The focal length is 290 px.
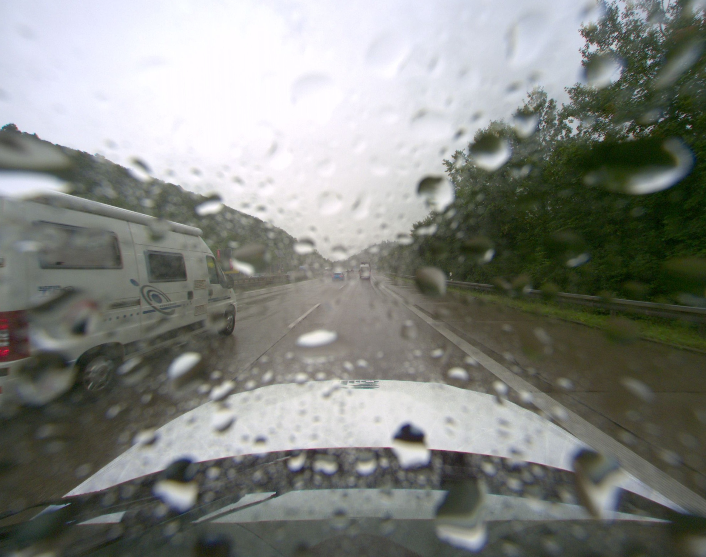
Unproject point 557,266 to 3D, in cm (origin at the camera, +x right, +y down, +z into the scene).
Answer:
(998, -60, 1439)

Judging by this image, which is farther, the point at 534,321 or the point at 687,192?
the point at 687,192

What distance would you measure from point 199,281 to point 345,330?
3.45 meters

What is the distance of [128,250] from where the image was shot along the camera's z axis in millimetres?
4164

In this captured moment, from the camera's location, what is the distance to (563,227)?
539 inches

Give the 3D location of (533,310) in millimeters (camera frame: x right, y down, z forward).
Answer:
(5896, 1037, 9673)

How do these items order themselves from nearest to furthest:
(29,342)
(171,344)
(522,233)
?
(29,342) < (171,344) < (522,233)

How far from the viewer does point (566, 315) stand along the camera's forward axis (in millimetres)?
8236

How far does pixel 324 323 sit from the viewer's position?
824cm

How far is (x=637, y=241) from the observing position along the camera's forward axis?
423 inches

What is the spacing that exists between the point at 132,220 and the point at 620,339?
9.15 meters

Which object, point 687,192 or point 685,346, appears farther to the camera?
point 687,192

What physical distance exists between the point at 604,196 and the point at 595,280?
12.9ft

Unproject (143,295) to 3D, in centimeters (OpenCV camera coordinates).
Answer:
(-308, 24, 432)

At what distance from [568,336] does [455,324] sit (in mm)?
2463

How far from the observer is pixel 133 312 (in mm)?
4118

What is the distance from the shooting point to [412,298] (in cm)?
1503

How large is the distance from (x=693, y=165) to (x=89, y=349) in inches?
628

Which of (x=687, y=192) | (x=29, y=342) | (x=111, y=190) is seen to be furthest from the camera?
(x=687, y=192)

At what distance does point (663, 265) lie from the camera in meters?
9.66

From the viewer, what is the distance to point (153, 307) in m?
4.57

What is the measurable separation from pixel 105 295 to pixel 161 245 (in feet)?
4.53

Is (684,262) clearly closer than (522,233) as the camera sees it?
Yes
